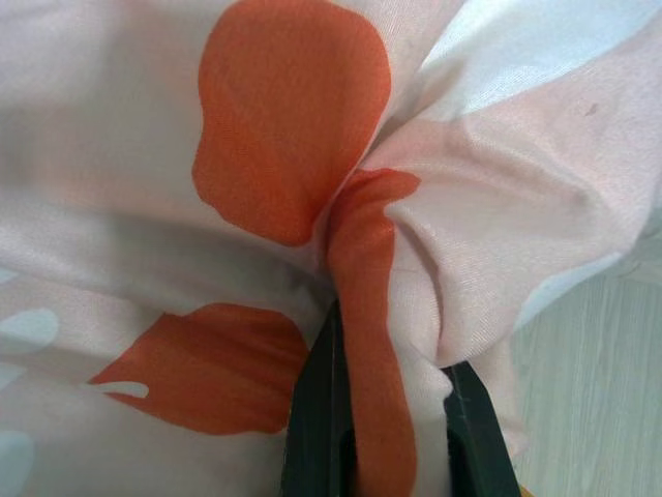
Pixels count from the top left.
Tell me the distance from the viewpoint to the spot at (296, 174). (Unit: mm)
Roughly 75 millimetres.
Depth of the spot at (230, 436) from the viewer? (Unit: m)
0.091 metres.
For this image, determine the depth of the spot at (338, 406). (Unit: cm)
Around 6.3 centimetres.
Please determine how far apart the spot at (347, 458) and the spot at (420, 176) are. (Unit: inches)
About 1.9 inches, straight-line.
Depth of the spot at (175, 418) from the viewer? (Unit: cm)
The camera is 9.1 centimetres from the spot at (175, 418).
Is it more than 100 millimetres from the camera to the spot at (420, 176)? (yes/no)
No
